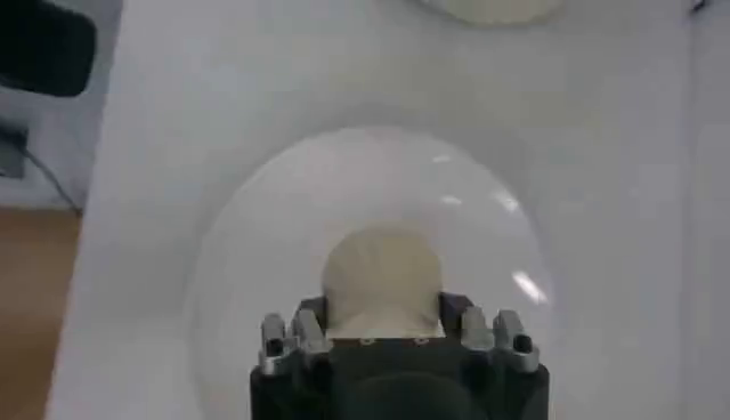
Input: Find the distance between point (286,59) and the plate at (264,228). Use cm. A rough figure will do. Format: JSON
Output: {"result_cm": 15}
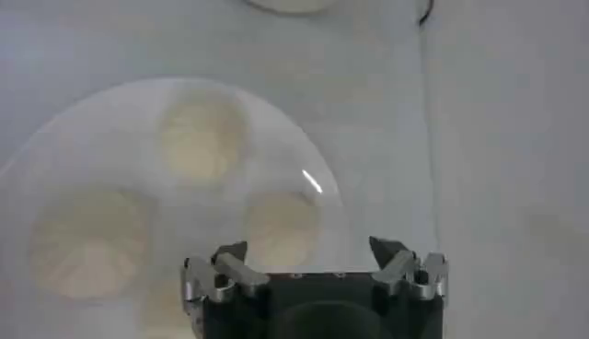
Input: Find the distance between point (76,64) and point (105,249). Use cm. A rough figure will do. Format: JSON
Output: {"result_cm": 16}
